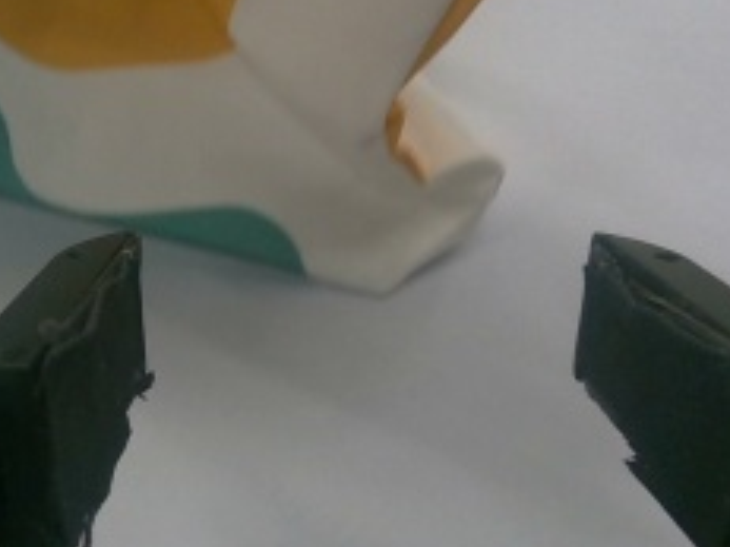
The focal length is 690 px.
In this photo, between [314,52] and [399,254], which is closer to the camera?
[314,52]

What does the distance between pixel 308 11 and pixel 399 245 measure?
0.266 ft

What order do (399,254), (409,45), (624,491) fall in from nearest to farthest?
(409,45)
(624,491)
(399,254)

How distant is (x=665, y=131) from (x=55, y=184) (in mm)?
220

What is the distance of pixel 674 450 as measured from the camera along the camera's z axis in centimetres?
8.4

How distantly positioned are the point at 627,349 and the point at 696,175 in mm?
185

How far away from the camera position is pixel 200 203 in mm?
210

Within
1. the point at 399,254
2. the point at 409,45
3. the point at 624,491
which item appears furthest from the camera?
the point at 399,254

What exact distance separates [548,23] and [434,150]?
0.468 ft

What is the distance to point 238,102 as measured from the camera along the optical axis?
18.4 centimetres

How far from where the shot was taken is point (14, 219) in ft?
0.792

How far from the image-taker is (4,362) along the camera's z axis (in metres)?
0.065

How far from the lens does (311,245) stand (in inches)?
8.45

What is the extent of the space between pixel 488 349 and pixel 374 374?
3.5cm

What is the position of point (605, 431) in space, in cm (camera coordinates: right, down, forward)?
(6.5, 4.3, 19.7)

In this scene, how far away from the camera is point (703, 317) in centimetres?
8.0

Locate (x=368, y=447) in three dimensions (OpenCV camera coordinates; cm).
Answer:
(0.0, 4.8, 19.3)

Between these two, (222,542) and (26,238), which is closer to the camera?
(222,542)

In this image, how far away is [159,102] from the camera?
0.189 meters

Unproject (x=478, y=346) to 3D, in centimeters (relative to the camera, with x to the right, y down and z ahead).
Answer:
(3.4, 2.2, 21.1)

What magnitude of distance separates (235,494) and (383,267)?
0.080m

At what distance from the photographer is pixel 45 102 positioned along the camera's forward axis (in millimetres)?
197

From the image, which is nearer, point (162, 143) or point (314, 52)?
point (314, 52)
